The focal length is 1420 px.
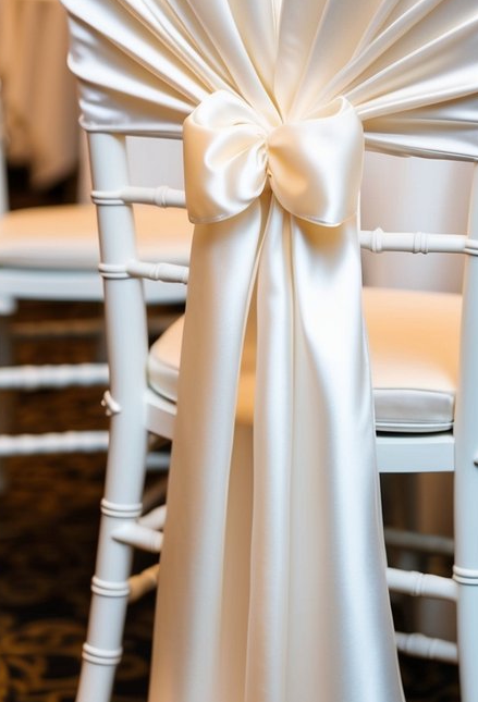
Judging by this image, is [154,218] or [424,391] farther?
[154,218]

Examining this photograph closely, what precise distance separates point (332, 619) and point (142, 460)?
0.32 metres

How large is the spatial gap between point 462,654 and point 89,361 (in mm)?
2139

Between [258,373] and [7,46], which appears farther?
[7,46]

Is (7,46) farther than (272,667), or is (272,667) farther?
(7,46)

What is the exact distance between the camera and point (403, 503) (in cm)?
208

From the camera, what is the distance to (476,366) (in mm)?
1427

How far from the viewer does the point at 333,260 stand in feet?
4.66

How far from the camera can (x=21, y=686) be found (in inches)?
81.9

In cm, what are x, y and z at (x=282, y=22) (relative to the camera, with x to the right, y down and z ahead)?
(4, -33, 139)

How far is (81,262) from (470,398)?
2.92 ft

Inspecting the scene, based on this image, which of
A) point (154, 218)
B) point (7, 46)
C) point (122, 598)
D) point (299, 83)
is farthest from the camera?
point (7, 46)

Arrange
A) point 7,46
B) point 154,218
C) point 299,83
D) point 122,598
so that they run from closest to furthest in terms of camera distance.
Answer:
point 299,83 < point 122,598 < point 154,218 < point 7,46

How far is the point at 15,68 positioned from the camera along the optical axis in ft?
15.5

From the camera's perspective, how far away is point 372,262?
6.60ft

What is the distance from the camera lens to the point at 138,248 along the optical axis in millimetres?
2212

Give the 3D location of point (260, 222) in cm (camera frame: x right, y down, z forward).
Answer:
(2, -13, 145)

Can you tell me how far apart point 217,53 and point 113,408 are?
43 centimetres

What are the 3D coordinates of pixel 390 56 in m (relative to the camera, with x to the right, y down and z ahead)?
(0.15, -0.29, 1.38)

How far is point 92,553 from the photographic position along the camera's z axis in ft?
8.34

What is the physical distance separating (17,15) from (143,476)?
314cm

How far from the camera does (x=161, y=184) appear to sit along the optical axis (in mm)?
2144

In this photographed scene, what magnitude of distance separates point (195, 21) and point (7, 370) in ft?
3.04
